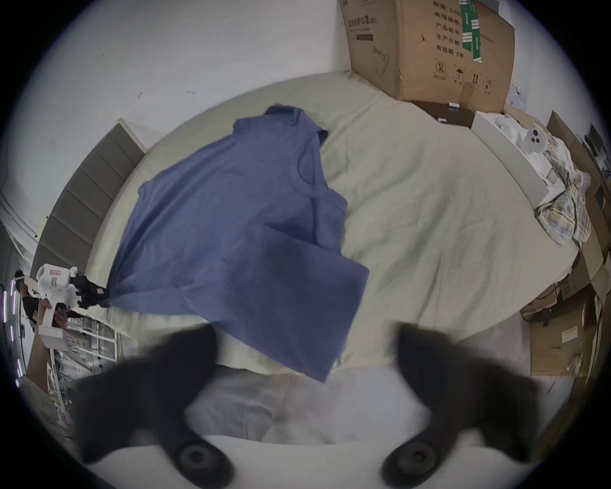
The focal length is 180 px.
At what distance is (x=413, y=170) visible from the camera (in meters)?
0.247

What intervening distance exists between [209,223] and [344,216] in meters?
0.214

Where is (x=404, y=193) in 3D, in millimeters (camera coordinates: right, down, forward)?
(144, -75, 230)

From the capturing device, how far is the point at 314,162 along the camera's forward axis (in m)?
0.276

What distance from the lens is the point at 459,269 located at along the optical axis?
0.165m

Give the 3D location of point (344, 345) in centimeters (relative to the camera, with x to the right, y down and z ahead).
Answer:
(4.0, 10.2, 16.3)

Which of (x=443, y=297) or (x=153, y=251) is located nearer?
(x=443, y=297)

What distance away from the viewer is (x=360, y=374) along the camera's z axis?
150mm

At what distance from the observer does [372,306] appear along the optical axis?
0.175 m

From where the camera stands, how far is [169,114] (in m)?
0.745

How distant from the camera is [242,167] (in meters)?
0.330

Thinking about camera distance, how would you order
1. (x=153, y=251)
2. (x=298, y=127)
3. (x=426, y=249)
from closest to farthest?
(x=426, y=249), (x=153, y=251), (x=298, y=127)

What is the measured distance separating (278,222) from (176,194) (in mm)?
304

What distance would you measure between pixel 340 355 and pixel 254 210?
8.86 inches

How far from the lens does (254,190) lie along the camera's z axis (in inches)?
11.30

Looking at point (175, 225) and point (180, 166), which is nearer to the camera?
point (175, 225)

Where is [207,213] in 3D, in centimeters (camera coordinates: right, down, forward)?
(-17.5, -5.5, 28.9)

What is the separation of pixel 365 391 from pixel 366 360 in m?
0.035

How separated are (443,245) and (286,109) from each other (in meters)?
0.464

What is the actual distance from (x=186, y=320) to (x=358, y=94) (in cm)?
71.9

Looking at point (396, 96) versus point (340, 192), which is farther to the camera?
point (396, 96)

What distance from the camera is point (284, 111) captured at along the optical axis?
15.47 inches

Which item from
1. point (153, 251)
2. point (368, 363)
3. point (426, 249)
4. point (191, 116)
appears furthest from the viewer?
point (191, 116)
